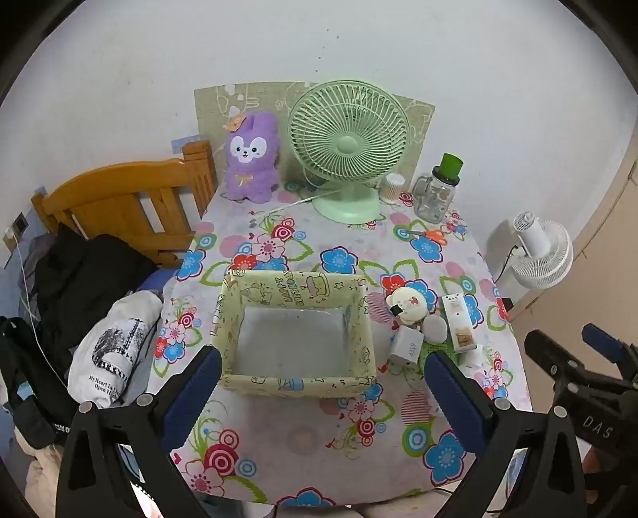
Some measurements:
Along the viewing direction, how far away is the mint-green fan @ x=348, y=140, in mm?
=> 352 mm
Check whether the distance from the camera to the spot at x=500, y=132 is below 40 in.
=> yes
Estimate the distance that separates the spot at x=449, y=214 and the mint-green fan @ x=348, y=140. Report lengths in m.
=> 0.438 m
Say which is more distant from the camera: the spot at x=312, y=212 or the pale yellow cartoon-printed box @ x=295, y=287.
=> the spot at x=312, y=212
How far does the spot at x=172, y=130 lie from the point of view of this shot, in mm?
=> 477 mm
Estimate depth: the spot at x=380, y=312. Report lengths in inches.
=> 16.7 in
